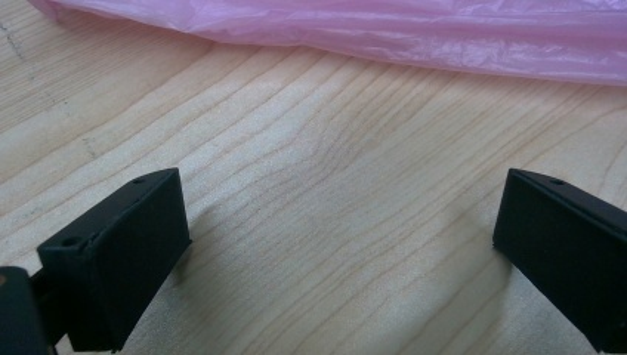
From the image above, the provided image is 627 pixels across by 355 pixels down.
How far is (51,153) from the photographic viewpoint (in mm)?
108

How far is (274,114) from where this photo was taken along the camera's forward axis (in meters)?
0.114

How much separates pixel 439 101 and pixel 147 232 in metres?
0.103

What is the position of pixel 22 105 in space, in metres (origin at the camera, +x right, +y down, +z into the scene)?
(-0.106, -0.026, 0.116)

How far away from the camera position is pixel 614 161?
0.106 m

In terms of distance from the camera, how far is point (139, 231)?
0.063m

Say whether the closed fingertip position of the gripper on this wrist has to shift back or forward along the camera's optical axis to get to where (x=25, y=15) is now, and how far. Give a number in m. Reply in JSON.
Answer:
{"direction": "forward", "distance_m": 0.022}

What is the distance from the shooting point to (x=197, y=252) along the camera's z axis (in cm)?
9.4

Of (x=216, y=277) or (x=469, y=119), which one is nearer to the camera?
(x=216, y=277)

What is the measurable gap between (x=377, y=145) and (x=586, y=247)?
0.062 m

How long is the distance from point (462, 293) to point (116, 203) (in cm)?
8.9

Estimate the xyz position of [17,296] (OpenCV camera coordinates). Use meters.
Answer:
(-0.046, 0.018, 0.049)

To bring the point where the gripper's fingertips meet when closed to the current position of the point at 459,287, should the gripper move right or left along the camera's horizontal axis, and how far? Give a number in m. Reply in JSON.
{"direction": "right", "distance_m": 0.031}

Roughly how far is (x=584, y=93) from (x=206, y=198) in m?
0.140

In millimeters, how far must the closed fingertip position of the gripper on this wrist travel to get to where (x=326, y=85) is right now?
43

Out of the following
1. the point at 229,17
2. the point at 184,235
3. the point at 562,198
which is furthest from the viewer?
the point at 229,17

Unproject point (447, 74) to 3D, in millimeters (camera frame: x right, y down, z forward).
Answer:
(51, -39, 122)

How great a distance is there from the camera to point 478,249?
3.70 inches

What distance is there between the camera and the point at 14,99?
117mm

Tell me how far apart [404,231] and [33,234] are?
4.41 inches

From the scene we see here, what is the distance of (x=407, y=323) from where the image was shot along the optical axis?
0.086 m

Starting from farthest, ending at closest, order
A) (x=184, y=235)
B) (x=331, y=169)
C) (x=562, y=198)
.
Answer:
(x=331, y=169)
(x=184, y=235)
(x=562, y=198)

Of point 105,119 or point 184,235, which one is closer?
point 184,235

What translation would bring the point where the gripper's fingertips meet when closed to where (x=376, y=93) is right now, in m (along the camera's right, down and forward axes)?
(0.013, -0.038, 0.004)

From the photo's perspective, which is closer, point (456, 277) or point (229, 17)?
point (456, 277)

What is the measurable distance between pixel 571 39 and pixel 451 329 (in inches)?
4.92

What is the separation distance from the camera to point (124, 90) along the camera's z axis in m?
0.119
